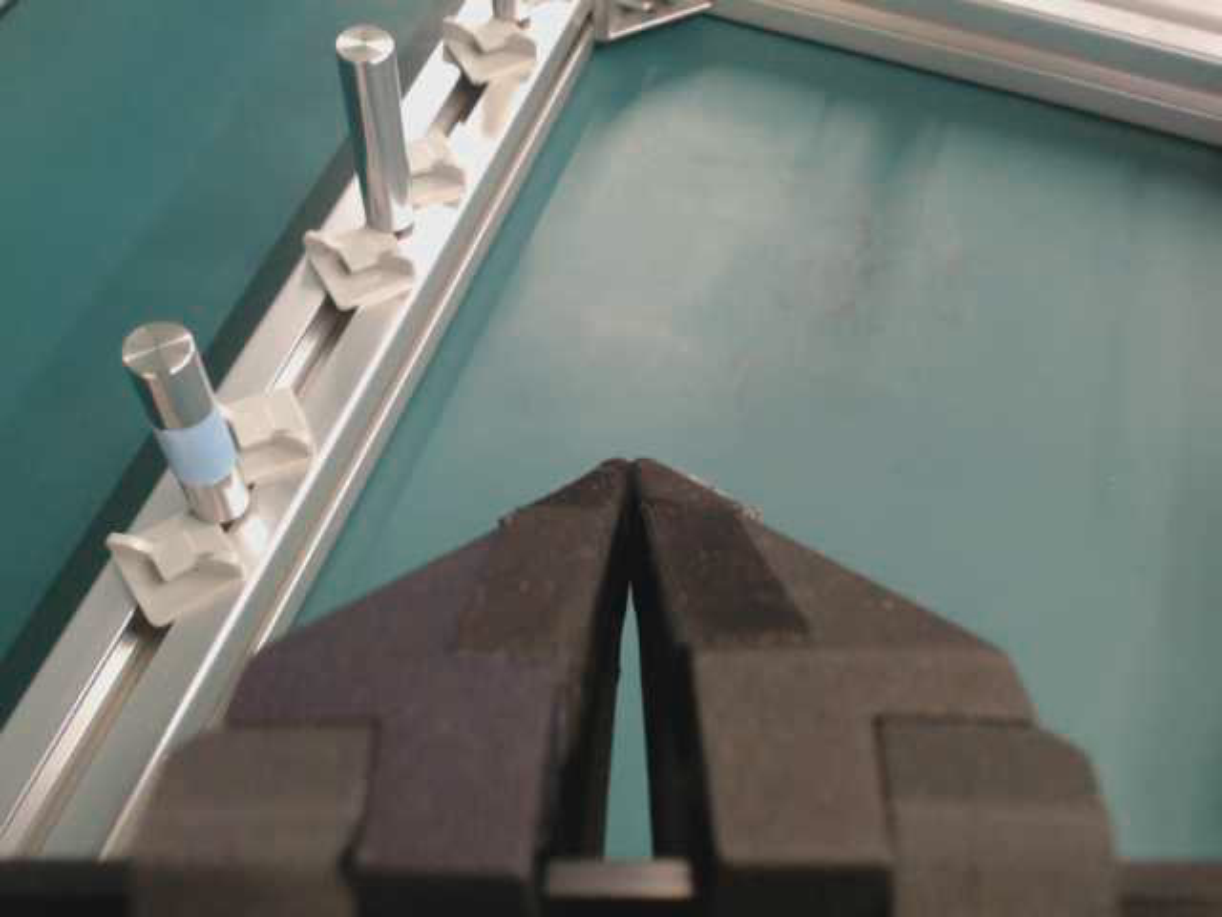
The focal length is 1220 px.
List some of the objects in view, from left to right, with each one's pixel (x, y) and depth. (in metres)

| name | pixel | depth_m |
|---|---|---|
| aluminum profile rail | [84, 744] | 0.227 |
| silver metal cylinder | [165, 363] | 0.205 |
| silver metal cylinder | [367, 58] | 0.249 |
| aluminum profile rail | [1154, 63] | 0.349 |

